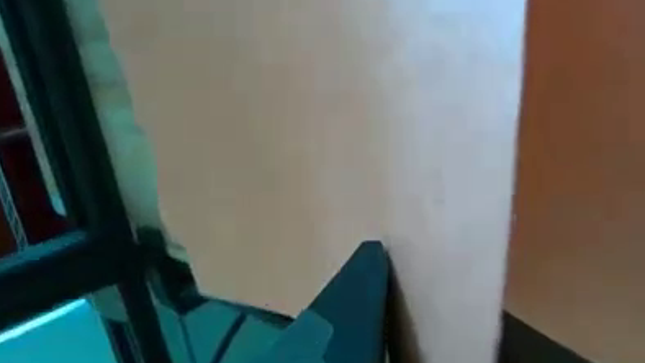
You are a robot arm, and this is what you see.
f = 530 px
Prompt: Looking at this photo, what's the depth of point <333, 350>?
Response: 63 millimetres

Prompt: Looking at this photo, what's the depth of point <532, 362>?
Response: 60 millimetres

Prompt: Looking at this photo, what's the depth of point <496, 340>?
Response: 63 millimetres

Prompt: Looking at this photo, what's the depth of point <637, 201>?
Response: 117 millimetres

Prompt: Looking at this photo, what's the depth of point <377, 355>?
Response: 63 millimetres

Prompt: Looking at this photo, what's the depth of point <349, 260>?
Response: 93 millimetres

